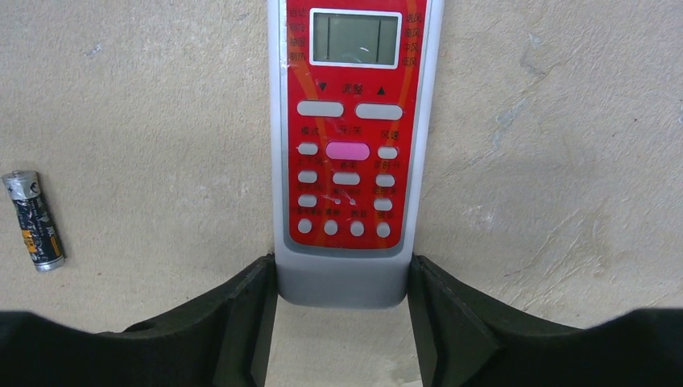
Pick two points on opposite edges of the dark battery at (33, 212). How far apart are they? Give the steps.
Physical size ≈ 4.3 cm
Opposite edges: (18, 171), (54, 269)
Size in the image = √((54 − 18)² + (269 − 171)²) = 104 px
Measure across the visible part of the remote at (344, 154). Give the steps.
Physical size ≈ 5.1 cm
Opposite edges: (272, 154), (424, 154)
Size in the image = 424 − 272 = 152 px
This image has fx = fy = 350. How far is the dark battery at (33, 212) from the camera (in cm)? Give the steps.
Depth = focal length × physical size / size in the image = 350 × 4.3 / 104 = 14.5 cm
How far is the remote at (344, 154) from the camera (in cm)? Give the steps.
Depth = focal length × physical size / size in the image = 350 × 5.1 / 152 = 11.7 cm
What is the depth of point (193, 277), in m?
0.158
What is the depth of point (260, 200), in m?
0.144
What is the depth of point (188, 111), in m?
0.131
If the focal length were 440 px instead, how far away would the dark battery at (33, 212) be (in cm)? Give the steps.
Depth = focal length × physical size / size in the image = 440 × 4.3 / 104 = 18.2 cm
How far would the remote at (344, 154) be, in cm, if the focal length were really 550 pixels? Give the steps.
Depth = focal length × physical size / size in the image = 550 × 5.1 / 152 = 18.5 cm
